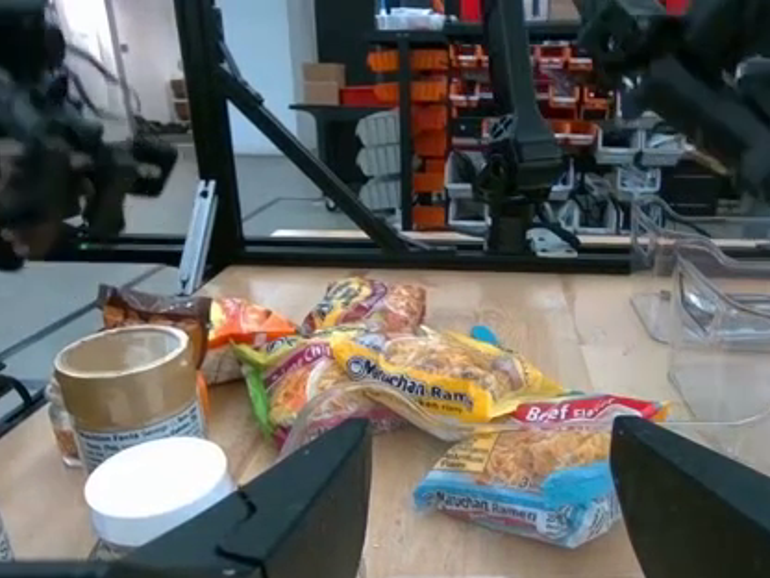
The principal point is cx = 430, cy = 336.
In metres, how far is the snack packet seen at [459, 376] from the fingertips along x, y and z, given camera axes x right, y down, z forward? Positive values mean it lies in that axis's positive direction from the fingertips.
(0.009, 0.007, 0.267)
